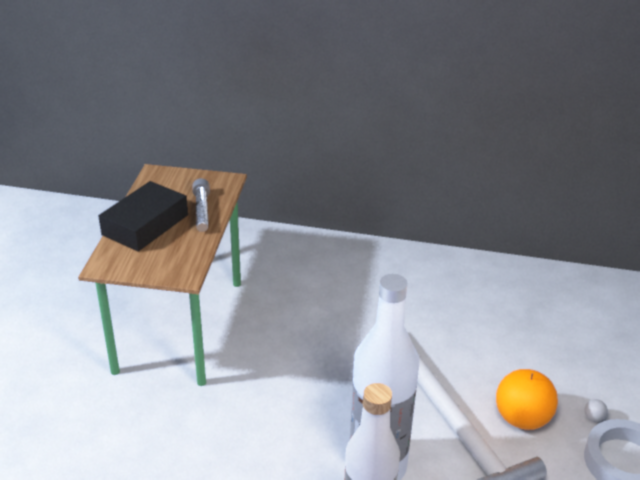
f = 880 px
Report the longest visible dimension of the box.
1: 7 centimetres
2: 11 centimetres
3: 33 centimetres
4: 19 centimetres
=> 2
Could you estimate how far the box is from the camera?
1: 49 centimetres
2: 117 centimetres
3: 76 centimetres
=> 2
